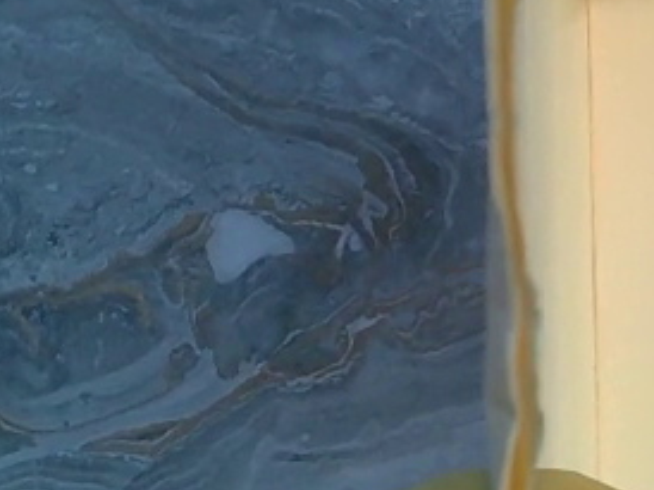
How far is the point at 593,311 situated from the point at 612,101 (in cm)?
4.6

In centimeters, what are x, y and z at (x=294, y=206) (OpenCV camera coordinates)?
(-0.8, -1.0, 25.6)

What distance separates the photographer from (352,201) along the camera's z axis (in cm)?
25.9

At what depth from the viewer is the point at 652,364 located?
202 mm

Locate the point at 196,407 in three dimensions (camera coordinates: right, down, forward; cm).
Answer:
(-3.0, 3.9, 23.7)

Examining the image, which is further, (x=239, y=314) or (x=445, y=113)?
(x=445, y=113)

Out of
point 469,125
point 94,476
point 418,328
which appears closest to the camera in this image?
point 94,476

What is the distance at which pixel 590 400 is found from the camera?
203mm

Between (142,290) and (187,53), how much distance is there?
0.066m

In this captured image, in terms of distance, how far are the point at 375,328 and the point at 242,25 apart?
0.304 ft

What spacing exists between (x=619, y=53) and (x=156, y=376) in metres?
0.133

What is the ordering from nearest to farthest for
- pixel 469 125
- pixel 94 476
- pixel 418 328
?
1. pixel 94 476
2. pixel 418 328
3. pixel 469 125

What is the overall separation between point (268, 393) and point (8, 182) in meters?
0.081

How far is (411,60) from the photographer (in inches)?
10.86

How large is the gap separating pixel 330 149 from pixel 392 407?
2.83 inches

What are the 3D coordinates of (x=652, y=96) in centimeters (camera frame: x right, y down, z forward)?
(6.8, -3.1, 18.7)

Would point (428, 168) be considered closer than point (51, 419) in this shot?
No

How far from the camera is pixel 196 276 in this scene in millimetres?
246

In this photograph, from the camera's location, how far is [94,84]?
254 mm

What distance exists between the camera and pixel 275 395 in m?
0.241

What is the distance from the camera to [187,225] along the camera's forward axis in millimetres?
249

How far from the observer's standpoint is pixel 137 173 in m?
0.250

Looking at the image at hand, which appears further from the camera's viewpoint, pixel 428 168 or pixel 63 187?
pixel 428 168
